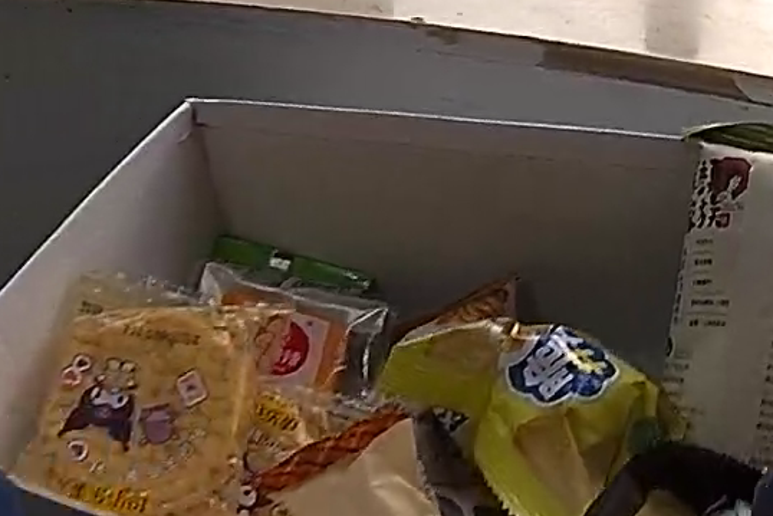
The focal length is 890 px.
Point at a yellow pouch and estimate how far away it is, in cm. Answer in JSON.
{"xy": [556, 413], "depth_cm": 26.1}
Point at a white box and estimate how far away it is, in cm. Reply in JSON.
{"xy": [437, 204], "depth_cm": 37.2}
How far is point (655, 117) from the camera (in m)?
0.369
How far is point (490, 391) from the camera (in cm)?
28.9
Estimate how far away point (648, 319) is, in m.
0.361
